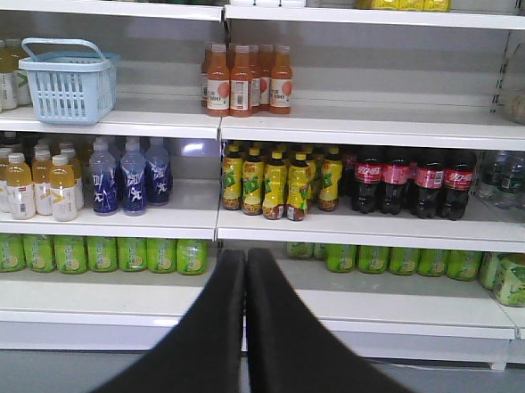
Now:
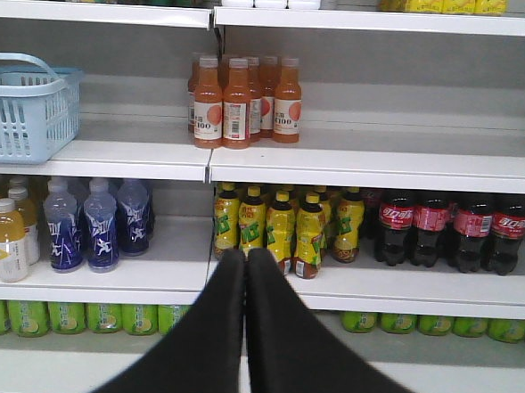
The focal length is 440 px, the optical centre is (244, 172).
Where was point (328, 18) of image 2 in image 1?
[312, 14]
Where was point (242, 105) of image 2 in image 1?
[245, 82]
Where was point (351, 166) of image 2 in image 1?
[330, 128]
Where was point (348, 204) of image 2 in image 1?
[329, 163]
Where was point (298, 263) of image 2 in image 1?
[289, 208]
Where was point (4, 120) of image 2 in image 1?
[67, 90]
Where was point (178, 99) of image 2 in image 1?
[193, 80]
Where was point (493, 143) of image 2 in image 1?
[447, 115]
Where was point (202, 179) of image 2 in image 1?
[215, 137]
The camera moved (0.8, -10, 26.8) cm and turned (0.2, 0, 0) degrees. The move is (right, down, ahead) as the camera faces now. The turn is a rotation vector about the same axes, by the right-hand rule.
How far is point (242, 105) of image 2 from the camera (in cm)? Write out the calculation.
In image 1: (245, 82)
Lens distortion: small
Corrected for the turn = (245, 82) rotated by (-0.2, 0, 0) degrees = (245, 84)
Shift in y = 84 - 105 = -21 px
Pixels from centre = 84 - 172 = -88 px
Depth = (focal length × move down - pixels from centre × move ahead) / shift = (440 × (-10) - (-88) × 26.8) / (-21) = (-4400 - (-2358.4)) / (-21) = -2041.6 / (-21) = 97.2 cm
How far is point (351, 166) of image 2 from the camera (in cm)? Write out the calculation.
In image 1: (330, 128)
Lens distortion: small
Corrected for the turn = (330, 128) rotated by (-0.2, 0, 0) degrees = (330, 130)
Shift in y = 130 - 166 = -36 px
Pixels from centre = 130 - 172 = -42 px
Depth = (focal length × move down - pixels from centre × move ahead) / shift = (440 × (-10) - (-42) × 26.8) / (-36) = (-4400 - (-1125.6)) / (-36) = -3274.4 / (-36) = 91.0 cm
